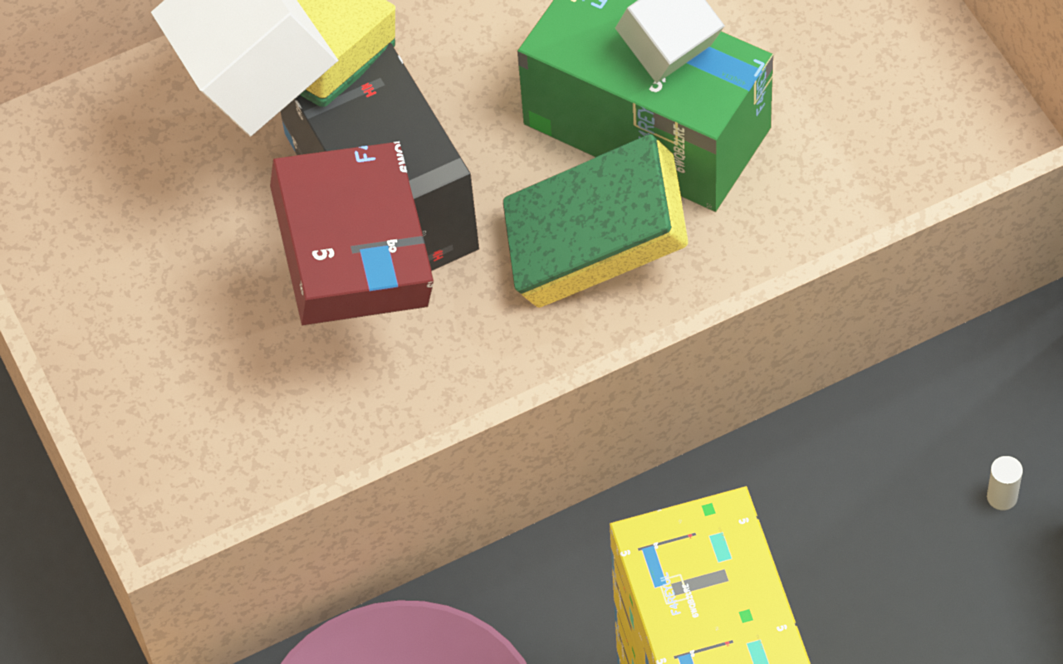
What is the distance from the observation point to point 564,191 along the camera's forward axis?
68.45 inches

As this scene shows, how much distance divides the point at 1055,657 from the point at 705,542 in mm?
272

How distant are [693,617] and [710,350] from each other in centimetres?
22.7

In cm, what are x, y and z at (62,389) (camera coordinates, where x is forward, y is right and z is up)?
(173.5, -25.8, -3.2)

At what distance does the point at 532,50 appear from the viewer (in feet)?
5.734

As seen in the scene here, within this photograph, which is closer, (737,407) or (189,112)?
(737,407)

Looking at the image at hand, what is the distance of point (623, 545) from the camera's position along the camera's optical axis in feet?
4.754

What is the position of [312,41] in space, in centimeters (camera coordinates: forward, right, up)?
(166.9, -11.6, 15.4)

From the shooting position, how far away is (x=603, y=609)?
1654mm

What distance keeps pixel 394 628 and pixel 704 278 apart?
0.274m

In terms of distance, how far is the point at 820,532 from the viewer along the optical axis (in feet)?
5.484

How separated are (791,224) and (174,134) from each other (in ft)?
1.179

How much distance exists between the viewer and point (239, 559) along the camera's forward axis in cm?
156.4

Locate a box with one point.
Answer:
[350,233]

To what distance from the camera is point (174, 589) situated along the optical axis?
5.108 feet

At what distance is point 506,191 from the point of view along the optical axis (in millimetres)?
1789

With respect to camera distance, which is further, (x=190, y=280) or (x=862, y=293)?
(x=190, y=280)
